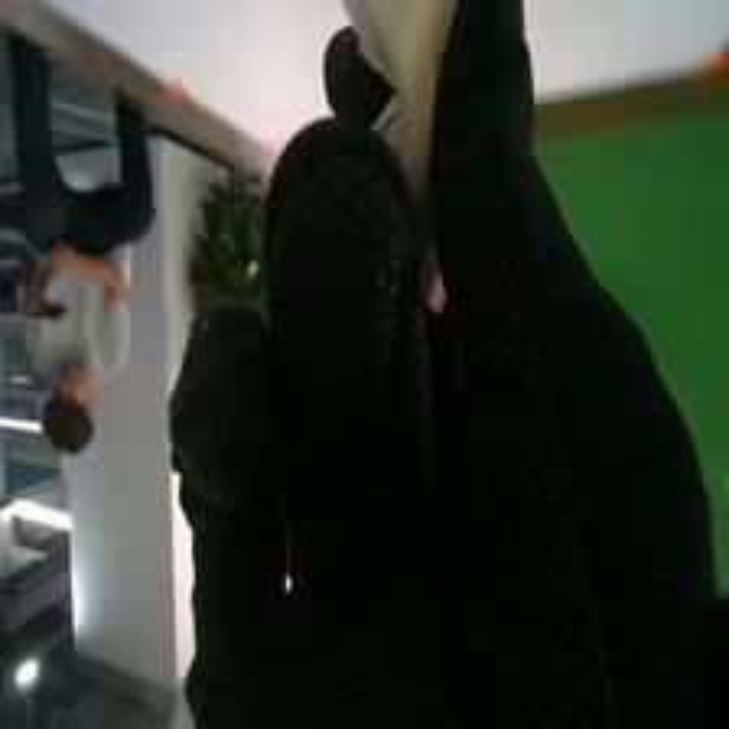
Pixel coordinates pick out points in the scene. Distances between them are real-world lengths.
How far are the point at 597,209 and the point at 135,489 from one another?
2891 mm

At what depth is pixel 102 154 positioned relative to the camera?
2.260m

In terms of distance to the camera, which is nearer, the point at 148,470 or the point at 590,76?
the point at 590,76

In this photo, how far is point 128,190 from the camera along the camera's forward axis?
5.492 feet

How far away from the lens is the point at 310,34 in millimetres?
187

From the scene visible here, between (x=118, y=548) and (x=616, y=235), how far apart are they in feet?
10.079

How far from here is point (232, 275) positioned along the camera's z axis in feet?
8.533

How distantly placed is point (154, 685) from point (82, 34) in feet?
10.006

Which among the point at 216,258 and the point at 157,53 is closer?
the point at 157,53

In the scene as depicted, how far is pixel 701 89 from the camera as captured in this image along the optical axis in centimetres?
24.0

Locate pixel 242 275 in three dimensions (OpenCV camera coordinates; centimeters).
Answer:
(-89.0, -34.7, 259.8)

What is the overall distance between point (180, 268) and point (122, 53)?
258.0 cm

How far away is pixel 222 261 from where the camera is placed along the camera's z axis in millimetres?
2607

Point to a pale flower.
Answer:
(398, 47)

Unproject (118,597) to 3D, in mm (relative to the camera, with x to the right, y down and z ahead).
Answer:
(-1760, 933, 2571)

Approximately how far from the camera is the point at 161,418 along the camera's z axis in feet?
8.095

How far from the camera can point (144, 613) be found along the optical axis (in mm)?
2534

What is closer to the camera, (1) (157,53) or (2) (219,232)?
(1) (157,53)
